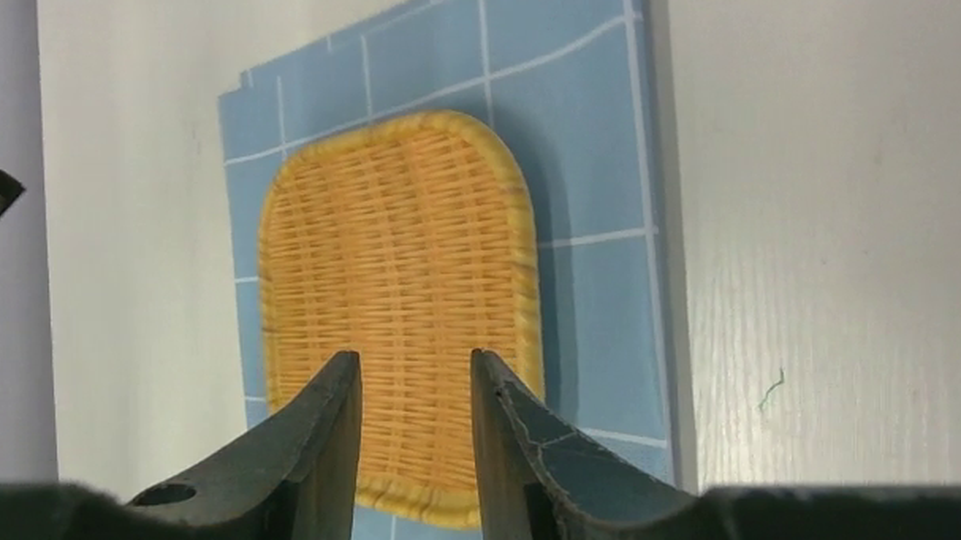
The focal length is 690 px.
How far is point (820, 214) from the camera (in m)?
0.23
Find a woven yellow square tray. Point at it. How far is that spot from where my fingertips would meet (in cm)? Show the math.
Where the fingertips would meet: pixel (413, 363), depth ≈ 15.0 cm
Woven yellow square tray: pixel (398, 231), depth ≈ 35.3 cm
Ahead = object depth - fingertip depth = 35.3 - 15.0 = 20.3 cm
Right of the fingertips ≈ -1.0 cm
Down from the fingertips ≈ -4.5 cm
Straight-line distance = sqrt(ahead^2 + right^2 + down^2) = sqrt(20.3^2 + (-1.0)^2 + (-4.5)^2) = 20.8 cm
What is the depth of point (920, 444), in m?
0.21
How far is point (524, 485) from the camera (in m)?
0.08
